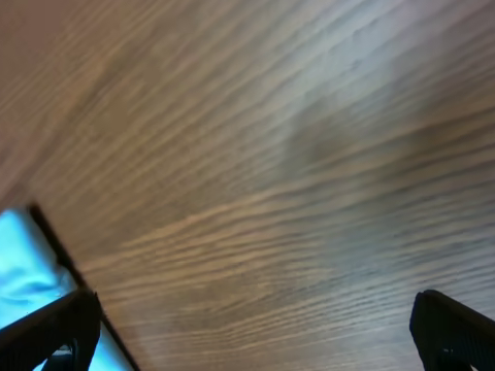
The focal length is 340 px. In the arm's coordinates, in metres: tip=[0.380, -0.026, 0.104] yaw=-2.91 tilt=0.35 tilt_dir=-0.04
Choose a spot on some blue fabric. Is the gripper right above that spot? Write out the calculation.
Blue fabric: at (1, 263)
Spot straight below the gripper: (322, 182)
Error right in the image ~ -0.273 m
Error up in the image ~ -0.101 m
Image right, in the arm's axes = (cos(yaw), sin(yaw)) = (cos(-2.91), sin(-2.91)) = (-0.973, -0.230)
Image up, in the arm's axes = (-sin(yaw), cos(yaw)) = (0.230, -0.973)
Move = error right * image right + error up * image up = -0.273 * (-0.973, -0.230) + (-0.101) * (0.230, -0.973) = (0.242, 0.161) m
Goal = tip + move = (0.380, -0.026) + (0.242, 0.161) = (0.622, 0.135) m
Length of the move = sqrt(0.242**2 + 0.161**2) = 0.291 m
Lined up (within 0.02 m)? 0.291 >= 0.02, so no
